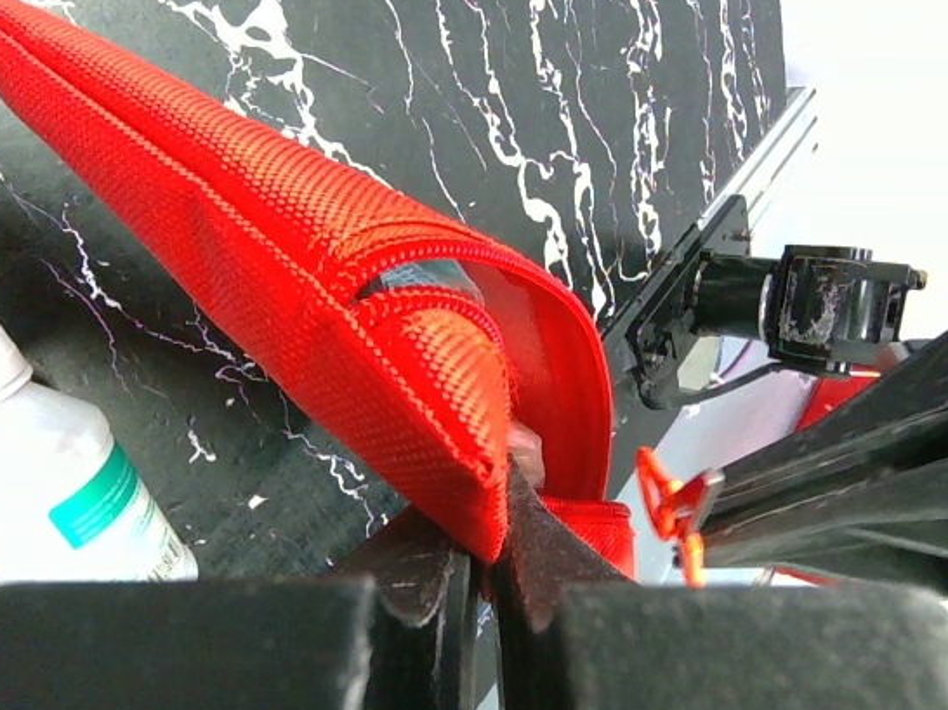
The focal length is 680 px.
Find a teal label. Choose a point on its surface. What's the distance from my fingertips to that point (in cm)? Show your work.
Where the fingertips would meet: at (484, 461), depth ≈ 14.9 cm
Teal label: at (82, 516), depth ≈ 17.4 cm
Forward = object depth − fingertip depth = 17.4 − 14.9 = 2.5 cm
Right of the fingertips ≈ -10.4 cm
Down from the fingertips ≈ 1.8 cm
Straight-line distance = √(forward² + right² + down²) = √(2.5² + (-10.4)² + 1.8²) = 10.8 cm
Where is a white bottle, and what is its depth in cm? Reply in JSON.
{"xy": [51, 504], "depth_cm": 16.8}
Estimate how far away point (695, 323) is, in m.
0.532
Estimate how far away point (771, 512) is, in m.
0.153
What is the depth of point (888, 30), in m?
0.585
